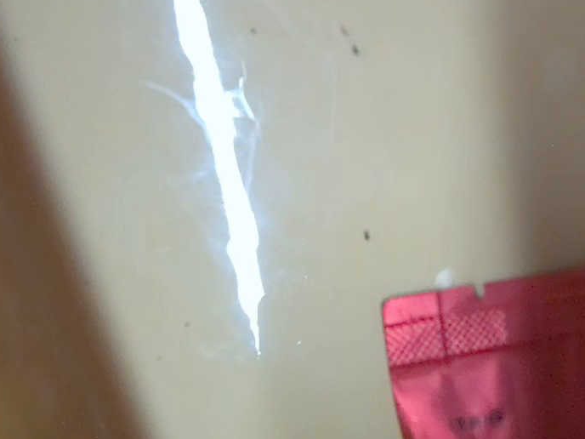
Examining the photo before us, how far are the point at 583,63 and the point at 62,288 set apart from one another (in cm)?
9.1

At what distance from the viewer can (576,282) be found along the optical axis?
88 mm

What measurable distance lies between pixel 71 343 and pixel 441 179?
2.60 inches

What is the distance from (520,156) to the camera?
0.287 feet

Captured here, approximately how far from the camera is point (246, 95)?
0.10 metres

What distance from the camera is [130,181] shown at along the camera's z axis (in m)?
0.10

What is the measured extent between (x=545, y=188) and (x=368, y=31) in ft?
0.12

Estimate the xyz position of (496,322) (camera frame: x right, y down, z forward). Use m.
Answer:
(0.034, 0.016, 0.090)

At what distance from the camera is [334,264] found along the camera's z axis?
98 mm

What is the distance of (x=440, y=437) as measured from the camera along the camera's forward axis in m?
0.09

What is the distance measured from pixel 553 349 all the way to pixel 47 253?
3.32 inches

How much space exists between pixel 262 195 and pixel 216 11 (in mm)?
27

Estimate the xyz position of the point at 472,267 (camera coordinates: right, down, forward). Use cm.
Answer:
(3.0, 0.7, 9.1)

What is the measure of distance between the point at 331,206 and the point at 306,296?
0.050 feet

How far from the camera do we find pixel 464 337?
3.60 inches

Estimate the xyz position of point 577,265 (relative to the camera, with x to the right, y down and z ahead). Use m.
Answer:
(0.048, 0.007, 0.088)

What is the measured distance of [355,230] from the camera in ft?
0.32

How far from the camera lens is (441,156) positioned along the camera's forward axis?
0.297 ft
